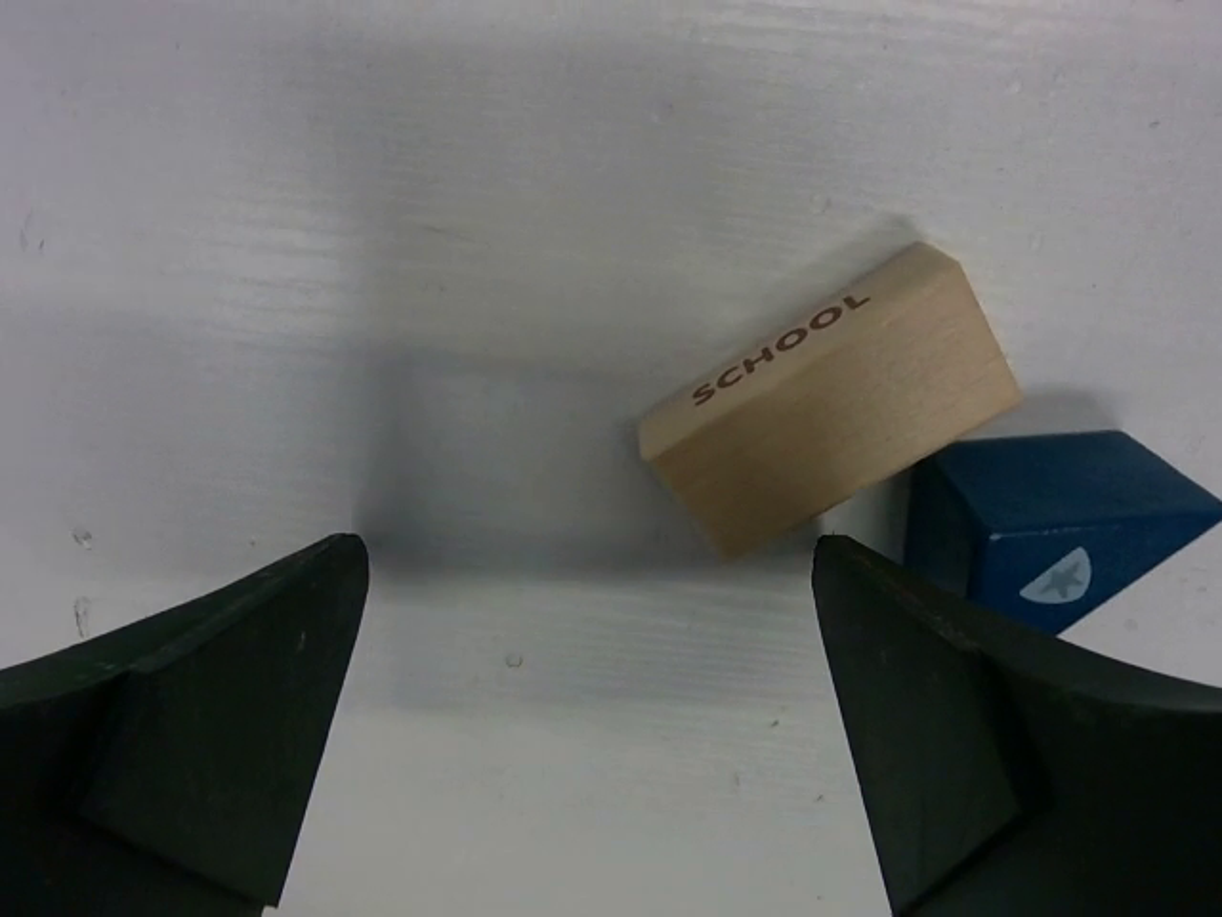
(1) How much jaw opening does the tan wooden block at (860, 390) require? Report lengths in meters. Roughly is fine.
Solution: 0.03 m
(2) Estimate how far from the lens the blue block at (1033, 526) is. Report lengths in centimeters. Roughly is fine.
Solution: 12 cm
